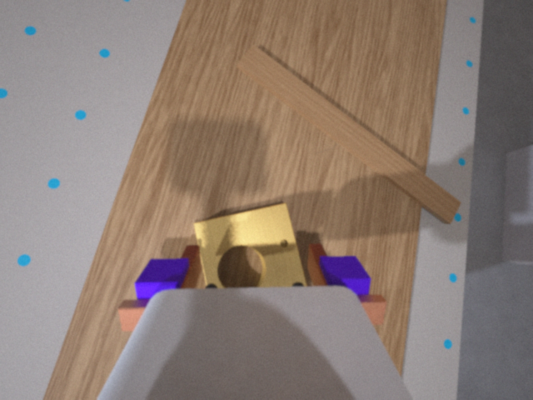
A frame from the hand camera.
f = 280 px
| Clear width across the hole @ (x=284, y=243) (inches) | 0.2 |
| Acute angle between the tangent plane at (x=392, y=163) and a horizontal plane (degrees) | 0 |
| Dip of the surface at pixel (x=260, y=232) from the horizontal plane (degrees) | 0 |
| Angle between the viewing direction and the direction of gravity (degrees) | 14 |
